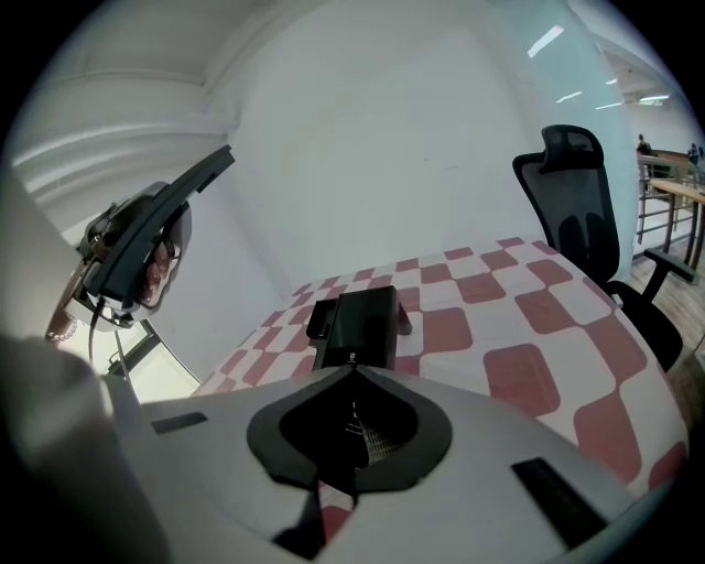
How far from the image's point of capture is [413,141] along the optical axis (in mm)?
699

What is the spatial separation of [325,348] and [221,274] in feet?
4.70

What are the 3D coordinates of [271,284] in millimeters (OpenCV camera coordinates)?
(-827, 28, 1547)

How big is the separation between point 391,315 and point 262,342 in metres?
0.39

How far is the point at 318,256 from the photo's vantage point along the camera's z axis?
1229 mm

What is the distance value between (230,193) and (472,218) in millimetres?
1859

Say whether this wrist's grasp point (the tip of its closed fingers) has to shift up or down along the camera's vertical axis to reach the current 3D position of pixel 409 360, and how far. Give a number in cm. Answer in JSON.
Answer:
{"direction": "down", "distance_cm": 4.8}

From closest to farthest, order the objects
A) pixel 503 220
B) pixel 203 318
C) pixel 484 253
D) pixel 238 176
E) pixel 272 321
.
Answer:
pixel 484 253, pixel 272 321, pixel 503 220, pixel 203 318, pixel 238 176

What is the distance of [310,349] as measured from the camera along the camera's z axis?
0.30 metres

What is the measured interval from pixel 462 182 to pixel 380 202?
472 mm

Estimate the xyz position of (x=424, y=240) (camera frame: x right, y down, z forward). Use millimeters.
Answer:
(422, -251, 953)

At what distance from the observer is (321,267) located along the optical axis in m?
1.27

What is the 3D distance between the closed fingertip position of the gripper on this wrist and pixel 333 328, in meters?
0.07

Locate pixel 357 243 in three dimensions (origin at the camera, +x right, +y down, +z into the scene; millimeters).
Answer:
(15, -253, 1093)

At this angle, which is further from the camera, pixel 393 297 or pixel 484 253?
pixel 484 253

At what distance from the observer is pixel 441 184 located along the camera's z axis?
77.2 centimetres

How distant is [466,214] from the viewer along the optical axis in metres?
0.80

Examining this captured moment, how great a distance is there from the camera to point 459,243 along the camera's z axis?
0.89 meters

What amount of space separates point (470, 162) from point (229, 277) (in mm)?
1832

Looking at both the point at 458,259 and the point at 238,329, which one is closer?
the point at 458,259

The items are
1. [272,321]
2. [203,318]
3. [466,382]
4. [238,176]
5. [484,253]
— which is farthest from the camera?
[238,176]

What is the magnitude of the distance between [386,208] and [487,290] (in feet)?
2.70

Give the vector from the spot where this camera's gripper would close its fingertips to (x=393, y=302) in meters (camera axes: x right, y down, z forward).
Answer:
(0.046, -0.033, 0.057)

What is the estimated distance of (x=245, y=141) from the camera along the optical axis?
904mm

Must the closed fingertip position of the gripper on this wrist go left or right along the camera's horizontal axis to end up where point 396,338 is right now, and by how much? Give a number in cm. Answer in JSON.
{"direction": "right", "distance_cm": 4.6}

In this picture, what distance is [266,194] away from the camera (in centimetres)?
109.1
